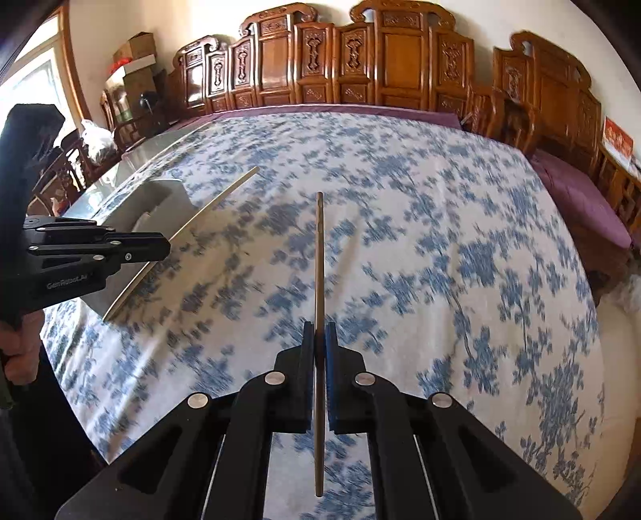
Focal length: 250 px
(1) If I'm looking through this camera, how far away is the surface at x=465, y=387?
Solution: Roughly 5.9 inches.
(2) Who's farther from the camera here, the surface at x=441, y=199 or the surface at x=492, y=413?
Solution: The surface at x=441, y=199.
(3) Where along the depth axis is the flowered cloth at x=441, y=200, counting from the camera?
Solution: Roughly 11.4 inches.
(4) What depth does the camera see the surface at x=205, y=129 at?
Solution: Roughly 25.4 inches.
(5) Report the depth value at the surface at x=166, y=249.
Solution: Roughly 6.4 inches.
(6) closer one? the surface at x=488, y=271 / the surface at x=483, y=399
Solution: The surface at x=483, y=399.
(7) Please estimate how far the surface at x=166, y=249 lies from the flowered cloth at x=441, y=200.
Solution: Roughly 12.4 inches.
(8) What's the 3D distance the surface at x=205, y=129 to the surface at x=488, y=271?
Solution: Roughly 32.8 inches.
